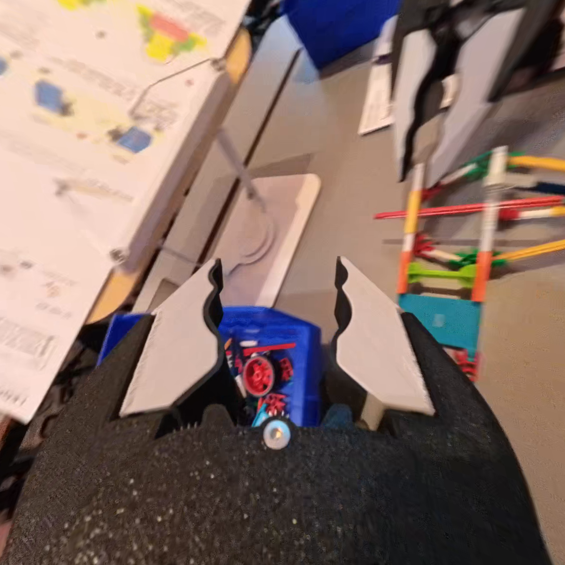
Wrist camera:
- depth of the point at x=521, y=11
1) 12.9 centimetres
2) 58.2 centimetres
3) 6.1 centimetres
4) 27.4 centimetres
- 1
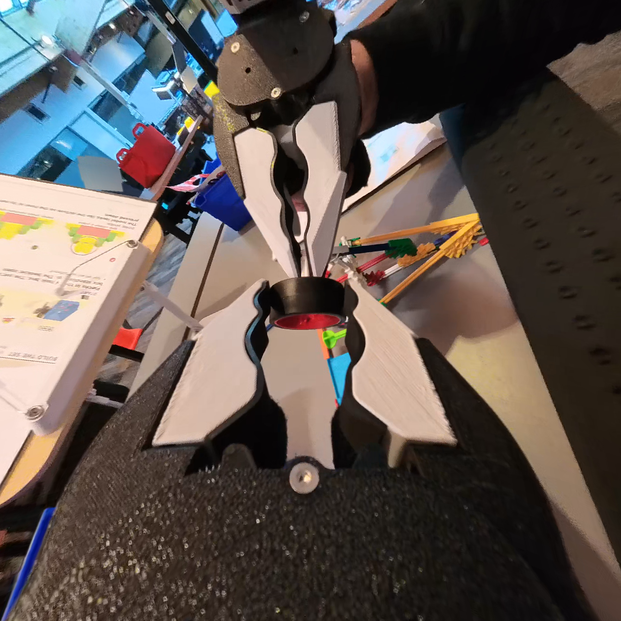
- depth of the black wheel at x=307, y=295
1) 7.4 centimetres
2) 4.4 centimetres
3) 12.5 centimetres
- 3
